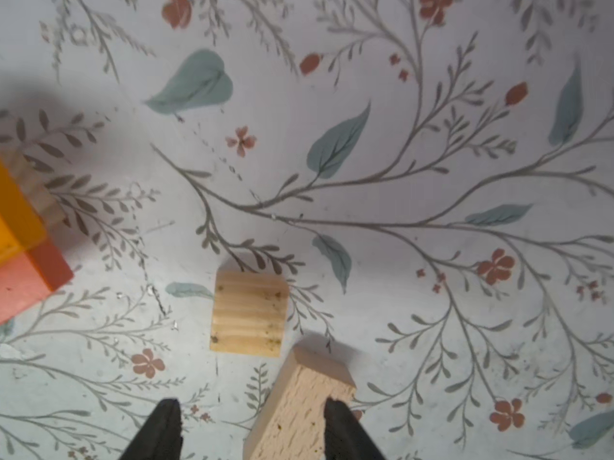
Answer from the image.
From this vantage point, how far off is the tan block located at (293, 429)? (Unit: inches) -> 5.7
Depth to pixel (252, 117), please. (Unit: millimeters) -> 127
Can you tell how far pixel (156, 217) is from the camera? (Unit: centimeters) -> 12.7
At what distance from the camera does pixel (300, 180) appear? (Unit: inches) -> 5.4
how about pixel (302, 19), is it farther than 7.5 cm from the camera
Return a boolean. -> True
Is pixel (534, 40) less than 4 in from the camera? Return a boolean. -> False
